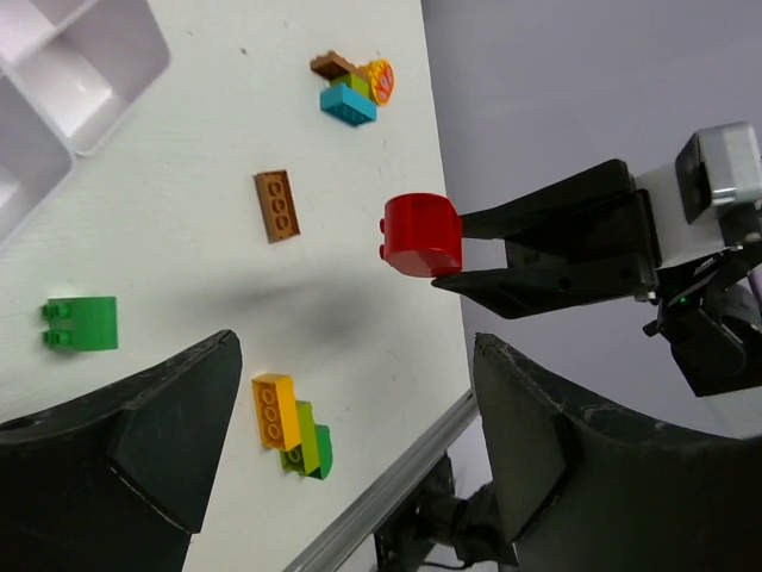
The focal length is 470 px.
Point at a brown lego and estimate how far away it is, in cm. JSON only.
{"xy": [274, 187], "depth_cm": 44.0}
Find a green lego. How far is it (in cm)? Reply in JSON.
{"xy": [80, 322], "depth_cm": 27.0}
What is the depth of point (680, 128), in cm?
61.9
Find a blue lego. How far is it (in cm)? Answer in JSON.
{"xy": [342, 101], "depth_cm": 49.4}
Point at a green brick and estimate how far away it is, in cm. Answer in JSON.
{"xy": [303, 459], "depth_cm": 43.0}
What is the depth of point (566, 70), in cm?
67.9
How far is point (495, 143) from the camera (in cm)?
75.6
